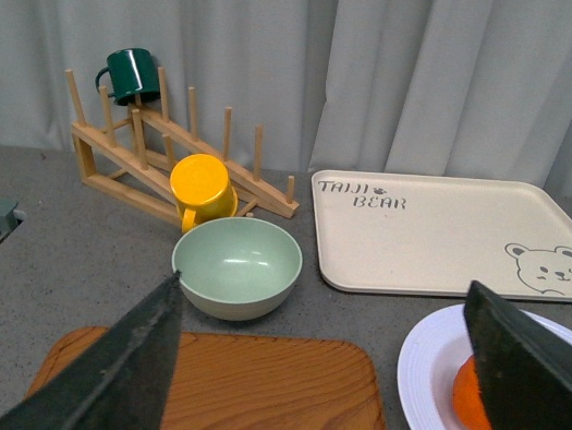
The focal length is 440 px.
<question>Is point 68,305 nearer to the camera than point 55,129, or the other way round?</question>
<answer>That would be point 68,305.</answer>
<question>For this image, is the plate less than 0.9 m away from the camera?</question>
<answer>yep</answer>
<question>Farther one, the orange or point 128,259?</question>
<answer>Point 128,259 is further.</answer>
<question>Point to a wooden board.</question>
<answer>258,393</answer>
